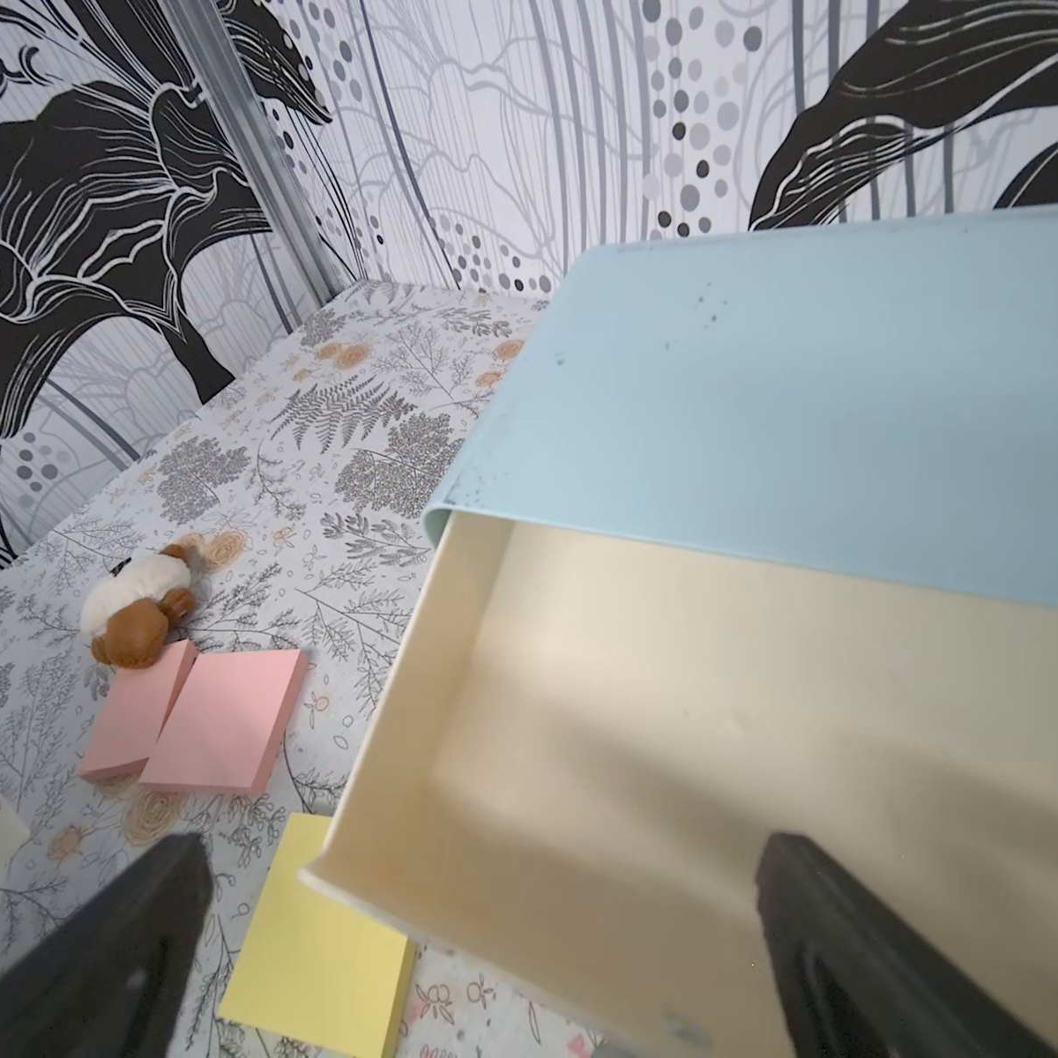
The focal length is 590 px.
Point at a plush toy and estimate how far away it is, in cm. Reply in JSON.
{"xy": [130, 611], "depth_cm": 39.3}
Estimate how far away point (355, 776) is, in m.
0.15
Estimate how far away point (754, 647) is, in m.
0.16
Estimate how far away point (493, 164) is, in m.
0.50
